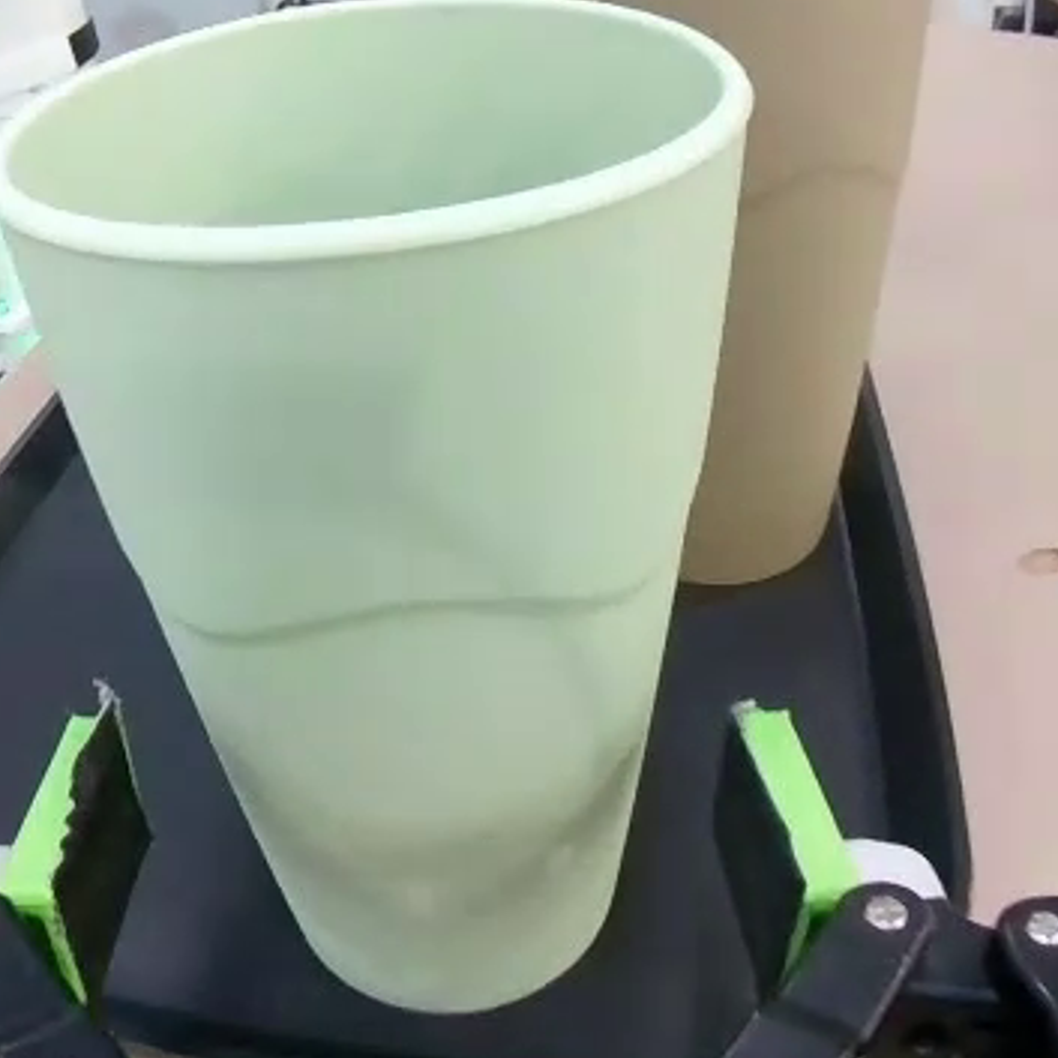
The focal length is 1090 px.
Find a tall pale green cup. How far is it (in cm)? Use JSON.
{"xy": [373, 265], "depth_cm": 8.4}
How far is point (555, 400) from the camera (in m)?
0.097
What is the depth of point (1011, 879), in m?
0.190
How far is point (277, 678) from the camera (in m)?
0.122
